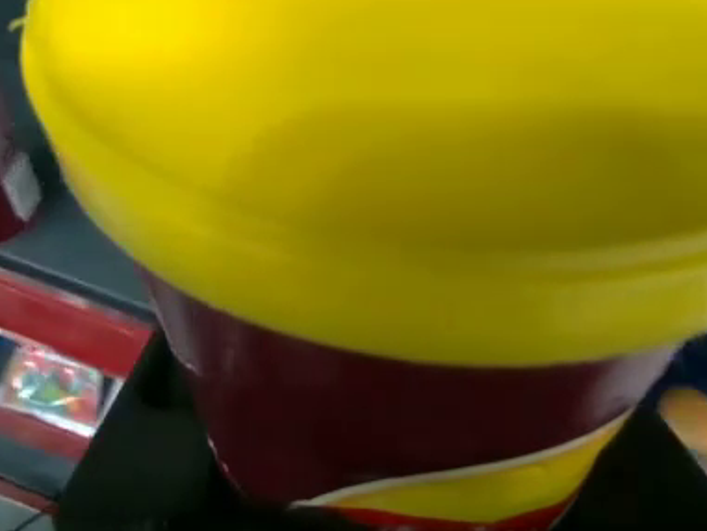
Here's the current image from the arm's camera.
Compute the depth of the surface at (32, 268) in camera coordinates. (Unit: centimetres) Approx. 32.1 cm
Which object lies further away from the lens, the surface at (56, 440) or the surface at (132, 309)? The surface at (56, 440)
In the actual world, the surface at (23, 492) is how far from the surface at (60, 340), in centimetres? Approx. 89.8 cm
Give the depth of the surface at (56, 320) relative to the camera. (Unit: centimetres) Approx. 31.7 cm
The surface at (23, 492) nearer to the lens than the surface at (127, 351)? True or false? False
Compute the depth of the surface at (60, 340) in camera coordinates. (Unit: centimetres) Approx. 32.4 cm
